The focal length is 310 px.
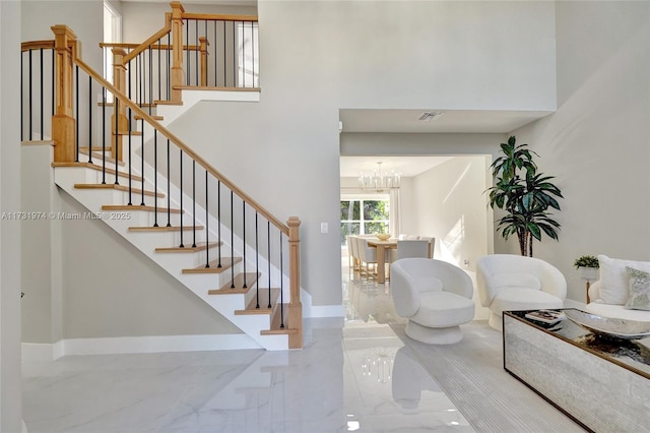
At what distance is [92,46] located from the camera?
14.1 ft

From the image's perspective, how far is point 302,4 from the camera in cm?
392

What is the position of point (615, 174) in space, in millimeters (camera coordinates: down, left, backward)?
(-477, -3294, -3561)

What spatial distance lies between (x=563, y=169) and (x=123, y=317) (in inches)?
216

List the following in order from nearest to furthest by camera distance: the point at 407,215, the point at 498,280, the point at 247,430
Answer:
the point at 247,430 → the point at 498,280 → the point at 407,215

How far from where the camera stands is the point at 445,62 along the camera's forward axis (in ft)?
13.3

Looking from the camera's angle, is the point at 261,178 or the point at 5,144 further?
the point at 261,178

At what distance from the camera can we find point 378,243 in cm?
590

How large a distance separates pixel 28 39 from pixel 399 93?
14.5 feet

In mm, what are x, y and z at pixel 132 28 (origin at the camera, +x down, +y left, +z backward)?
(-3046, 3129, -5113)

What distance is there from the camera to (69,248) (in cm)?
286

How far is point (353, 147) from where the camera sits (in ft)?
17.1

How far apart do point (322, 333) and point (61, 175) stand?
2870 mm

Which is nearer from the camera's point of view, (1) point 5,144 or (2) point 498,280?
(1) point 5,144

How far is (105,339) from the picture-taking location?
9.52 feet

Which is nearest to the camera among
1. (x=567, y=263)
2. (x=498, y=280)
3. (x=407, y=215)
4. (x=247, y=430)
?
(x=247, y=430)

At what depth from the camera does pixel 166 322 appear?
294 cm

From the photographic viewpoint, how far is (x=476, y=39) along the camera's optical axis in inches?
161

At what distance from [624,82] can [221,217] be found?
4823 millimetres

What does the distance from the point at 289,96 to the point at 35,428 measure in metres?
3.69

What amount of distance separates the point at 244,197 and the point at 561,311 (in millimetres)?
2868

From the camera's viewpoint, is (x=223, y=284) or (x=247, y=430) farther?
(x=223, y=284)

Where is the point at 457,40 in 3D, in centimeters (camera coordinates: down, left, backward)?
(-228, -171, -406)
